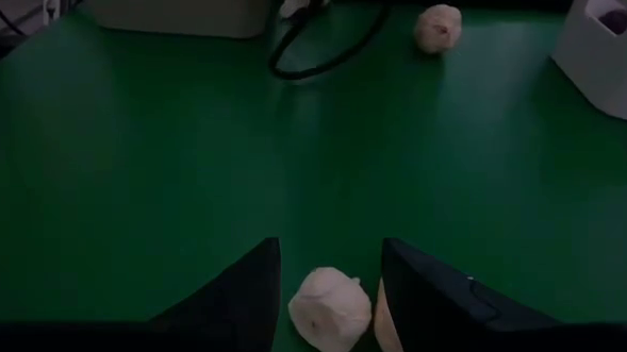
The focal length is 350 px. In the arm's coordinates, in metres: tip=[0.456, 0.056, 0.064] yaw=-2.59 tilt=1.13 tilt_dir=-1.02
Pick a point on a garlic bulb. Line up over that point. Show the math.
Garlic bulb: at (329, 312)
Spot straight below the gripper: (329, 311)
Offset right in the image: about 0.000 m
Offset up in the image: about 0.000 m
Image right, in the arm's axes = (cos(yaw), sin(yaw)) = (cos(-2.59), sin(-2.59)) = (-0.852, -0.524)
Image up, in the arm's axes = (-sin(yaw), cos(yaw)) = (0.524, -0.852)
Move = offset right * image right + offset up * image up = 0.000 * (-0.852, -0.524) + 0.000 * (0.524, -0.852) = (0.000, 0.000) m
New position = tip + move = (0.456, 0.056) + (0.000, 0.000) = (0.456, 0.056) m
Length of the move = sqrt(0.000^2 + 0.000^2) = 0.000 m
Already lined up (within 0.02 m)? 0.000 < 0.02, so yes
